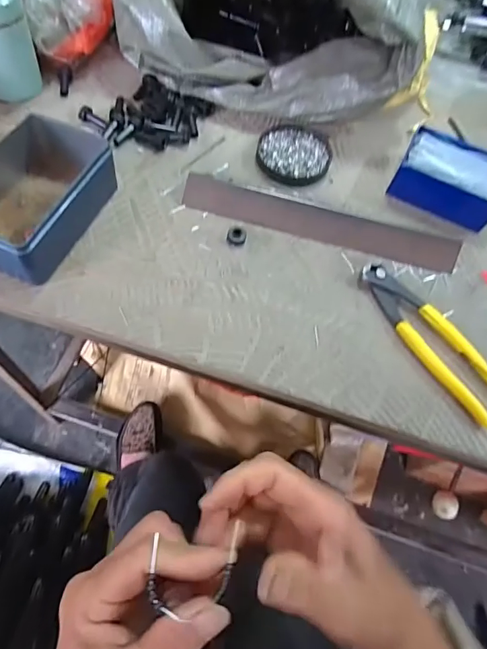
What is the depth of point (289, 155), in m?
0.512
